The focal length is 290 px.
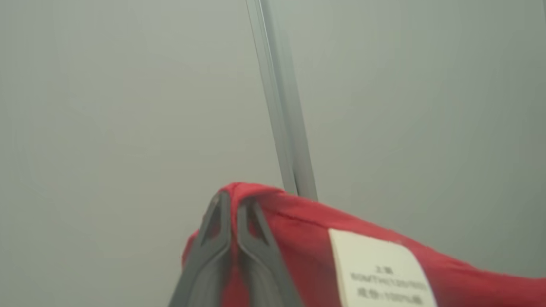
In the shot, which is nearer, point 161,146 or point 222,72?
point 161,146

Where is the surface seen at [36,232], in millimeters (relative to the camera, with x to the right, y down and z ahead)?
(-333, 110, 362)

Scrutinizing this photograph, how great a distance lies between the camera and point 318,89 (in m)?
0.551

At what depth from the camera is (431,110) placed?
65.7 centimetres

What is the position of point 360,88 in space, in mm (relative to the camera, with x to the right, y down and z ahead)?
(164, -121, 586)

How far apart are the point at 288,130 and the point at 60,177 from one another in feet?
1.242

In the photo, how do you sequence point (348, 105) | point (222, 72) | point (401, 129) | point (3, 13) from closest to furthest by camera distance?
point (3, 13)
point (222, 72)
point (348, 105)
point (401, 129)

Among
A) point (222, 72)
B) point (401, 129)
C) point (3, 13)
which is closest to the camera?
point (3, 13)

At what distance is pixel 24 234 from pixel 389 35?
71.0 cm

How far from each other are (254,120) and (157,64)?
0.191 m

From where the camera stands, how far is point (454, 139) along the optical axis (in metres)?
0.682

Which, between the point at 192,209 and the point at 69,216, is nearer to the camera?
the point at 69,216

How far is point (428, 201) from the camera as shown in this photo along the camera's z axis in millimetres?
647

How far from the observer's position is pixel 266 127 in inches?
21.83

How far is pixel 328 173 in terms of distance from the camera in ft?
1.818

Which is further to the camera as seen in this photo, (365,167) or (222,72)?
(365,167)

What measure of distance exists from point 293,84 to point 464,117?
41.4cm

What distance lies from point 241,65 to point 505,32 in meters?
0.644

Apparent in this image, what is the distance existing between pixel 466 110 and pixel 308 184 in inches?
16.39

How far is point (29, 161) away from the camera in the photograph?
1.192ft

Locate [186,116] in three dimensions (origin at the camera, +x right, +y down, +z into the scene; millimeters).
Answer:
(-147, -63, 488)

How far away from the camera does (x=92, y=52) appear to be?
1.360 feet

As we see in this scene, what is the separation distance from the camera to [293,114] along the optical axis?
54.6 cm
